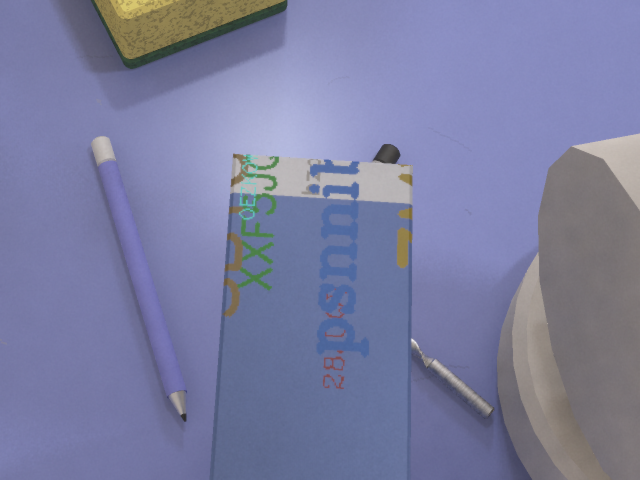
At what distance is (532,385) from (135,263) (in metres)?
0.144

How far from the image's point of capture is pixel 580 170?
0.374 meters

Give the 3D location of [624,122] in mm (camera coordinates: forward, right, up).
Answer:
(514, 117, 45)

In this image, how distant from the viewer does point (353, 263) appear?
27.9 cm

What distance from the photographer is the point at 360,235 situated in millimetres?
282

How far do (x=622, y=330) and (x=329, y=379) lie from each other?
0.416 ft

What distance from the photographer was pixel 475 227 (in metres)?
0.491

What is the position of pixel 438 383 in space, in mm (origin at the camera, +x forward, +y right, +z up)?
(465, 41, -50)

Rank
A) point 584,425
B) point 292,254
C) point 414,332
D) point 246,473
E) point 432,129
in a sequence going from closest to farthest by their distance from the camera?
1. point 246,473
2. point 292,254
3. point 584,425
4. point 414,332
5. point 432,129

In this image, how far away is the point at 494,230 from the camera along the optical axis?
49.1cm

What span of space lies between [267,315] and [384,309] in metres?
0.024

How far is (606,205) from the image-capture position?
1.181 ft

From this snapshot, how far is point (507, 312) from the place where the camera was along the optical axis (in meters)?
0.472

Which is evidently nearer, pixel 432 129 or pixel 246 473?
pixel 246 473

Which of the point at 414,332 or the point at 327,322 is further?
the point at 414,332

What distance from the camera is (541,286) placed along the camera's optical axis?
1.402ft

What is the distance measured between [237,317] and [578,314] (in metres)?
0.157
